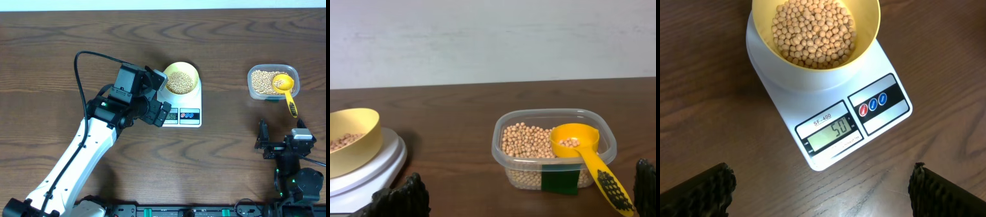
fingertip distance (the bowl at (351, 151)) (centimetres) ... 27.1
jaw tip to the yellow scoop at (590, 160) distance (centimetres) ... 15.3
